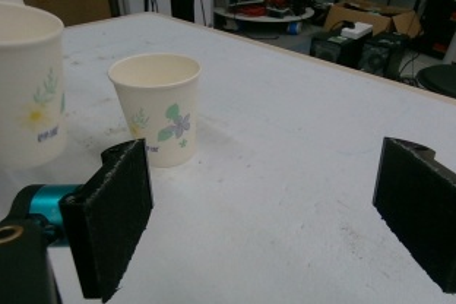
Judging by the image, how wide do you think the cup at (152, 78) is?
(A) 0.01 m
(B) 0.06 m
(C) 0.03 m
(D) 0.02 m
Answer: B
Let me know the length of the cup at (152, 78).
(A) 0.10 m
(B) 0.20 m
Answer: A
